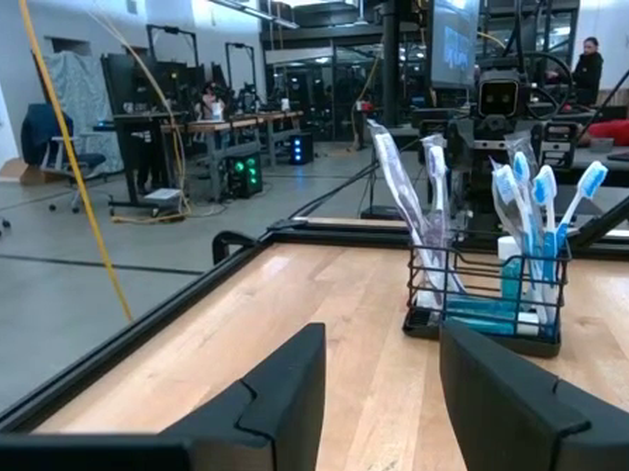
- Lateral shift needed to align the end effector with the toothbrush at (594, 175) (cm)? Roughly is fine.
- 23 centimetres to the right
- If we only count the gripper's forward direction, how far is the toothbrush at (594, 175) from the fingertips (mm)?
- 324 millimetres
